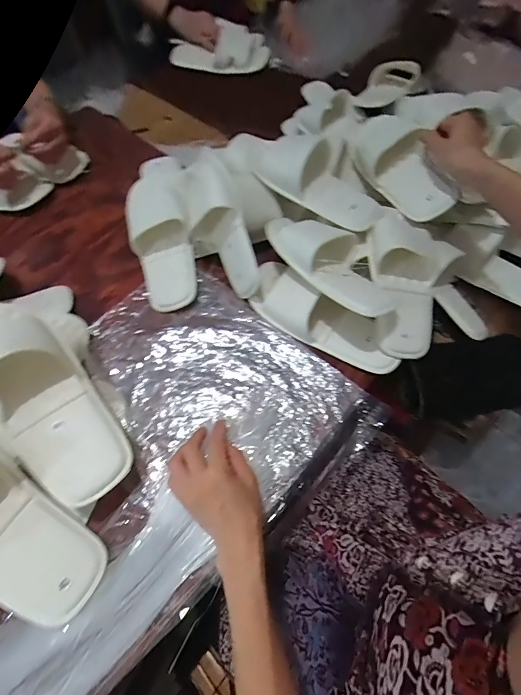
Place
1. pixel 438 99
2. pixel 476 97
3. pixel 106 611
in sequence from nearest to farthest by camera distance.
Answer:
pixel 106 611
pixel 438 99
pixel 476 97

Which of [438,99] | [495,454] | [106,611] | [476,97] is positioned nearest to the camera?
[106,611]

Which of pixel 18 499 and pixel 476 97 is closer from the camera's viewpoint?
pixel 18 499

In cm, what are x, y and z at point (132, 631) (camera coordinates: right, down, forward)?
(-13.1, 29.0, 34.9)

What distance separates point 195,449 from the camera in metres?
0.386

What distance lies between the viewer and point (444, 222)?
0.607 metres

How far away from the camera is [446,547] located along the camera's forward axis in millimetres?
317

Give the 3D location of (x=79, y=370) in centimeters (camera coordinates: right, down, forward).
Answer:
(-22.4, 2.8, 42.2)

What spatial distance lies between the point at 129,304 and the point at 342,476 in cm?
43.5

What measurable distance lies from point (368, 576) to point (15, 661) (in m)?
0.375

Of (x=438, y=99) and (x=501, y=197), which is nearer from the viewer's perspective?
(x=501, y=197)

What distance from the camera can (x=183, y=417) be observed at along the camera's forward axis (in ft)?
1.513

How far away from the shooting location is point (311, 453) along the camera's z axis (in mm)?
431

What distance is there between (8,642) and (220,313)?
1.454 feet

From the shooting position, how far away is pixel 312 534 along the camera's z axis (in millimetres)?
501

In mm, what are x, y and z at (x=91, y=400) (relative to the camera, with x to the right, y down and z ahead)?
(-204, 64, 414)

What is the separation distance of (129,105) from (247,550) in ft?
3.836

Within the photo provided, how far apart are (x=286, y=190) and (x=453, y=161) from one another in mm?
232

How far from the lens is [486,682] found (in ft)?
0.593

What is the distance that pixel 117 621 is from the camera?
35.0cm

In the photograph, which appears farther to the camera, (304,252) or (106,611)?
(304,252)

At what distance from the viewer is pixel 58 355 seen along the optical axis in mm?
407

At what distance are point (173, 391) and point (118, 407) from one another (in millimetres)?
73
